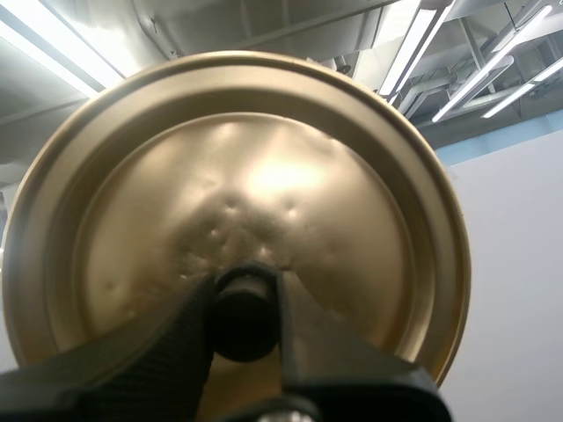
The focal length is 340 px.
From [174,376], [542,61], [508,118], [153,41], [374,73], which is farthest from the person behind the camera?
[508,118]

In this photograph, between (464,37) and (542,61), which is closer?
(464,37)

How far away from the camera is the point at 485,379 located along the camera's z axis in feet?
1.330

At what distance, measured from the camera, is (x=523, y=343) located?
40.6cm

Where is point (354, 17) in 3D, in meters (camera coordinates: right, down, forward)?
(0.334, -0.971, 1.706)

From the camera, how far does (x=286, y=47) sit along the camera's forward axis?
185.3 cm

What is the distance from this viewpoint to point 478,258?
1.336 ft

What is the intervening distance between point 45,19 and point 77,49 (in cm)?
23.4

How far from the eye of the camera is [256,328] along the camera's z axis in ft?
0.370

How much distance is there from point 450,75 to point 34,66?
10.684 feet

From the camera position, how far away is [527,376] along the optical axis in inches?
15.89

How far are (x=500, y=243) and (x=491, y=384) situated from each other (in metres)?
0.170

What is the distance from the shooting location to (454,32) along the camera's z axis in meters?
2.792

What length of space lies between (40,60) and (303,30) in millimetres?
1207

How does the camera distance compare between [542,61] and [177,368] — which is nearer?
[177,368]

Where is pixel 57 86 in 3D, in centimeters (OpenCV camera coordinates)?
(-122.9, -66.1, 181.0)

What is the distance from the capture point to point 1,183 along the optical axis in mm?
2624

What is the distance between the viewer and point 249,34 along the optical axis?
170.2 centimetres

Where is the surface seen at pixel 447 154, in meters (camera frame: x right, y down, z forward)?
(1.924, -0.672, 4.105)

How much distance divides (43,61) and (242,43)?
907mm

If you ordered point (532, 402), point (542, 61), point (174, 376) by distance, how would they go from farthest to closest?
point (542, 61)
point (532, 402)
point (174, 376)

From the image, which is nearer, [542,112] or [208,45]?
[208,45]

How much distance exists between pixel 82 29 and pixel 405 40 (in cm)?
161.2
